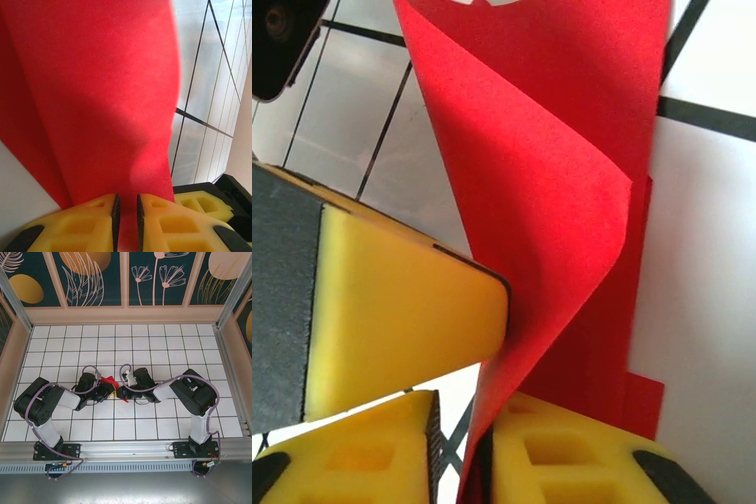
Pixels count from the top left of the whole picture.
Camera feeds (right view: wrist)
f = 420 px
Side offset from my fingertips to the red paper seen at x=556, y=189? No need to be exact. right by 2 cm
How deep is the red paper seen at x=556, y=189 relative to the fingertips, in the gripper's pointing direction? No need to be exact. about 2 cm
